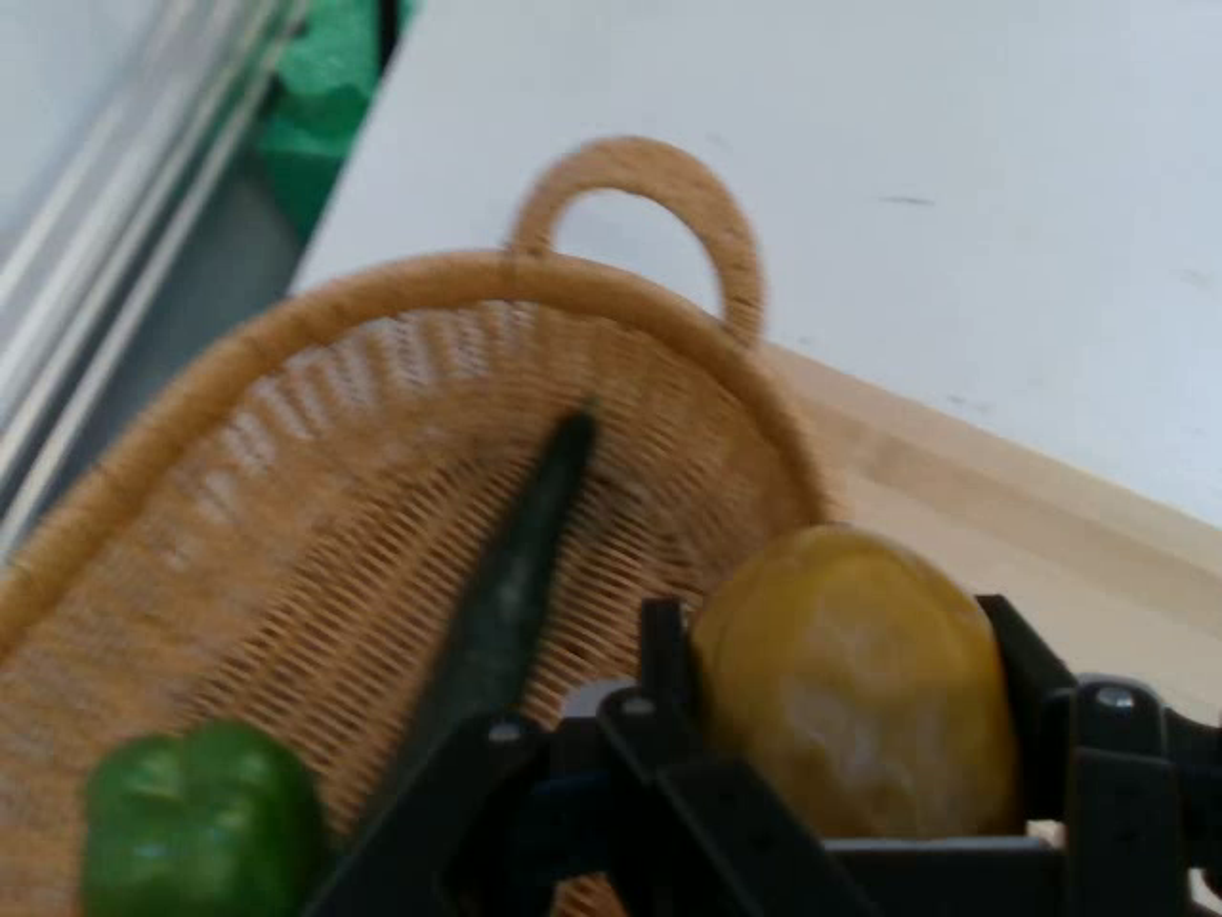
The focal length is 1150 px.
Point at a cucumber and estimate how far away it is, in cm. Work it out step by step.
Position in the image: (482, 669)
Endpoints: (465, 589), (542, 622)
Apparent size = sqrt((542 - 465)^2 + (622 - 589)^2) = 84 px
Actual size ≈ 3.0 cm
Distance from the camera = focal length * actual size / apparent size = 1150 * 3.0 / 84 = 41.1 cm
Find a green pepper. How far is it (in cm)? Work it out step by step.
Position in the image: (205, 820)
Endpoints: (88, 818), (323, 818)
Apparent size = 323 - 88 = 235 px
Actual size ≈ 7.0 cm
Distance from the camera = focal length * actual size / apparent size = 1150 * 7.0 / 235 = 34.3 cm
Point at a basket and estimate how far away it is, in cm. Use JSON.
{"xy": [260, 558], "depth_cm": 45.9}
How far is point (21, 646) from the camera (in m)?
0.402
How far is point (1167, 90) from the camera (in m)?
0.570
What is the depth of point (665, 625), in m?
0.169
